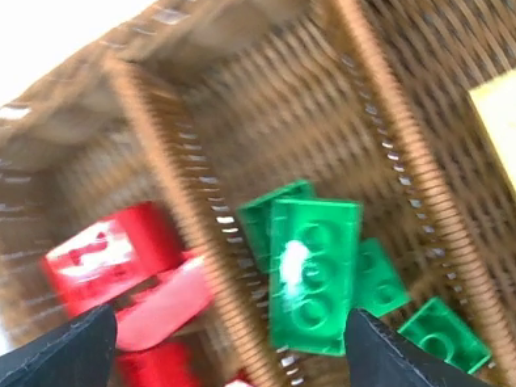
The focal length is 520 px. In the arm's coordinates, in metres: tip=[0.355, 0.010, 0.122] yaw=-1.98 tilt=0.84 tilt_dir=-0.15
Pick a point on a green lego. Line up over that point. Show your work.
Green lego: pixel (312, 231)
Where the gripper would land: (281, 287)
Offset right in the image: about 0.014 m
Offset up in the image: about 0.023 m
Image right, in the arm's axes = (cos(yaw), sin(yaw)) = (cos(-1.98), sin(-1.98)) = (-0.398, -0.917)
Image up, in the arm's axes = (-sin(yaw), cos(yaw)) = (0.917, -0.398)
Move = offset right * image right + offset up * image up = 0.014 * (-0.398, -0.917) + 0.023 * (0.917, -0.398) = (0.016, -0.022) m
Goal = tip + move = (0.355, 0.010) + (0.016, -0.022) = (0.371, -0.012) m
Length of the move = sqrt(0.016^2 + (-0.022)^2) = 0.027 m
Lined up already (within 0.02 m)? 0.027 >= 0.02, so no
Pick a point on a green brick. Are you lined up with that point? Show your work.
Green brick: pixel (380, 290)
Where the gripper would land: (281, 287)
Offset right in the image: about 0.040 m
Offset up in the image: about -0.002 m
Image right, in the arm's axes = (cos(yaw), sin(yaw)) = (cos(-1.98), sin(-1.98)) = (-0.398, -0.917)
Image up, in the arm's axes = (-sin(yaw), cos(yaw)) = (0.917, -0.398)
Move = offset right * image right + offset up * image up = 0.040 * (-0.398, -0.917) + (-0.002) * (0.917, -0.398) = (-0.018, -0.036) m
Goal = tip + move = (0.355, 0.010) + (-0.018, -0.036) = (0.337, -0.026) m
Length of the move = sqrt((-0.018)^2 + (-0.036)^2) = 0.040 m
Lined up (within 0.02 m)? 0.040 >= 0.02, so no
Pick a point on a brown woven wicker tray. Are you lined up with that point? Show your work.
Brown woven wicker tray: pixel (321, 64)
Where the gripper would land: (281, 287)
Offset right in the image: about 0.012 m
Offset up in the image: about 0.099 m
Image right, in the arm's axes = (cos(yaw), sin(yaw)) = (cos(-1.98), sin(-1.98)) = (-0.398, -0.917)
Image up, in the arm's axes = (-sin(yaw), cos(yaw)) = (0.917, -0.398)
Move = offset right * image right + offset up * image up = 0.012 * (-0.398, -0.917) + 0.099 * (0.917, -0.398) = (0.086, -0.050) m
Goal = tip + move = (0.355, 0.010) + (0.086, -0.050) = (0.441, -0.040) m
Length of the move = sqrt(0.086^2 + (-0.050)^2) = 0.099 m
Lined up (within 0.02 m)? 0.099 >= 0.02, so no
